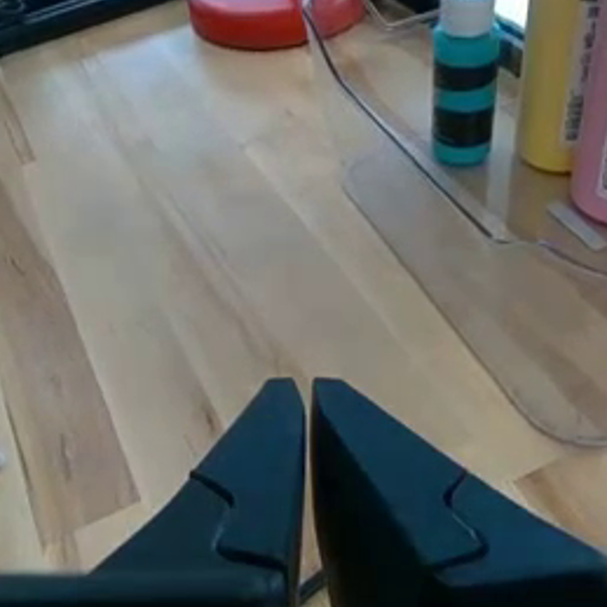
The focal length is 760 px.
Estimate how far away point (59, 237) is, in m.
0.45
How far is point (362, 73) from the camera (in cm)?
52.6
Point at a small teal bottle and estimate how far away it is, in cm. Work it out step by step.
Location: (465, 97)
Edges: (433, 69), (494, 70)
Apparent span = √((494 - 433)² + (70 - 69)²) = 61 px
True span ≈ 3.1 cm
Distance = focal length · true span / apparent span = 760 · 3.1 / 61 = 38.6 cm
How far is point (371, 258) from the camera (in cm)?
39.4
